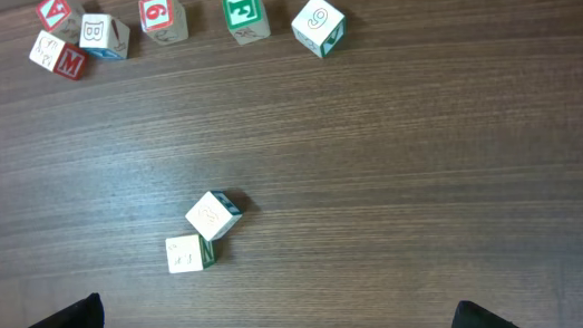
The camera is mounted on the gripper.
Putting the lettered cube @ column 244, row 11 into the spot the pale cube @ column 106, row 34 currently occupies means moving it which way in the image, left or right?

Left

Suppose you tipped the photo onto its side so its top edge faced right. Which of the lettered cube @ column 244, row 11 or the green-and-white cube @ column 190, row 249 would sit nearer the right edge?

The lettered cube

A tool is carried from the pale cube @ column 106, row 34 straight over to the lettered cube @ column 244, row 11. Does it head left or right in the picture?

Right

